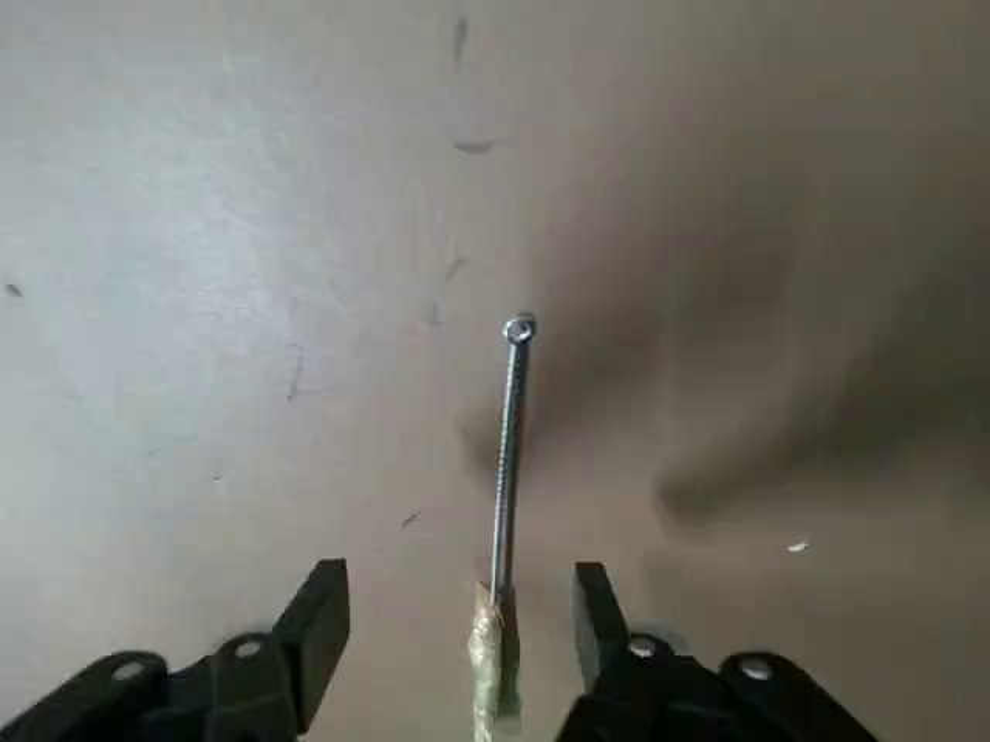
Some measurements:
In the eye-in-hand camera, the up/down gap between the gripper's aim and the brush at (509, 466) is 2.7 cm up.
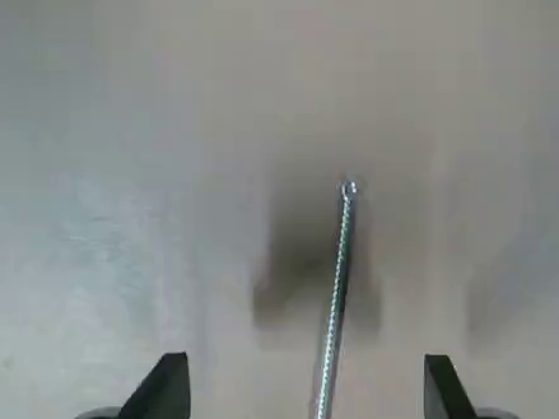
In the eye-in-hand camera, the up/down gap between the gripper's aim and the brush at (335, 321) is 0.7 cm up.
